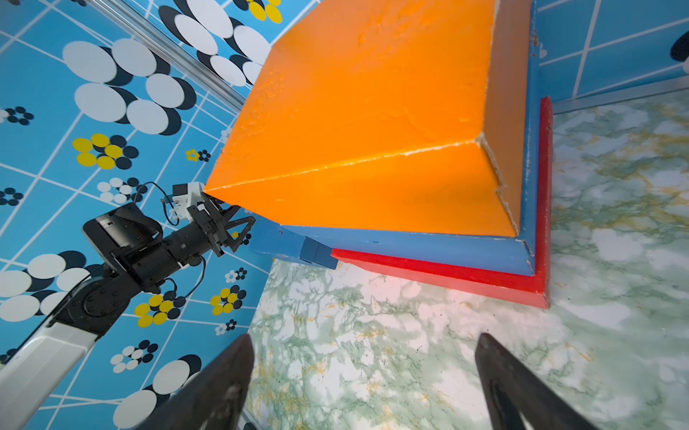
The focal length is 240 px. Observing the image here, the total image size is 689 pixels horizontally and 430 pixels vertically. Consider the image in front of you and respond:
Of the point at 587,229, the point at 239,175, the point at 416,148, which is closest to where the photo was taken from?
the point at 416,148

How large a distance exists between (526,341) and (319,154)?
0.367m

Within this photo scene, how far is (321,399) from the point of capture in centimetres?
47.8

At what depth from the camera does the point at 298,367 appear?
54.4 cm

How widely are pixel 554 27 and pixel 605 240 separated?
29.3cm

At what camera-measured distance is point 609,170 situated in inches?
13.80

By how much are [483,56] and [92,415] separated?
922 millimetres

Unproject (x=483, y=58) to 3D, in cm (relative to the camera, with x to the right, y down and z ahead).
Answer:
(5.6, -6.4, 10.8)

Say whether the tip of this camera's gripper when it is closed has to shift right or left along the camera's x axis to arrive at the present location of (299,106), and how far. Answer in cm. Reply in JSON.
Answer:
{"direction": "left", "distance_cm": 5.3}

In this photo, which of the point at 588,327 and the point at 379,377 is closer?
the point at 588,327

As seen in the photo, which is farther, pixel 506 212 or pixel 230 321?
pixel 230 321

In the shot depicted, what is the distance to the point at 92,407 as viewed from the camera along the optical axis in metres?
0.539

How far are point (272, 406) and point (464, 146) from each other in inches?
26.26

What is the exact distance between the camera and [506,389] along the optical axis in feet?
0.234

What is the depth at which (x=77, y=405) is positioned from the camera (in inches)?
20.61

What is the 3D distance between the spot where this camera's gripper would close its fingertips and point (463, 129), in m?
0.093

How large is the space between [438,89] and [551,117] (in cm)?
30.6

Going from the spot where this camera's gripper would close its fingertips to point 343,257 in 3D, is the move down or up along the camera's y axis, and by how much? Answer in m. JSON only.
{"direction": "down", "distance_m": 0.028}

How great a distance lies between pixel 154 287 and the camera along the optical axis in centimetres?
40.2

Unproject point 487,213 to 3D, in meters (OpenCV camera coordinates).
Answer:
(0.079, 0.002, 0.148)

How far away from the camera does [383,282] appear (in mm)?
499

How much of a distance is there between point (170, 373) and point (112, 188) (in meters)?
0.468

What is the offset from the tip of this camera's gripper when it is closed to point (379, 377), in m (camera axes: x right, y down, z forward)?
(0.038, 0.228, 0.333)

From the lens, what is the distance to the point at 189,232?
1.375 ft

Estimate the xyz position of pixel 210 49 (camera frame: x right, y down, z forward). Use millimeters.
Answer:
(-366, -373, 596)

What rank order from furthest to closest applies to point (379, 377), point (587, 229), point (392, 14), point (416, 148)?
point (379, 377) > point (587, 229) > point (392, 14) > point (416, 148)
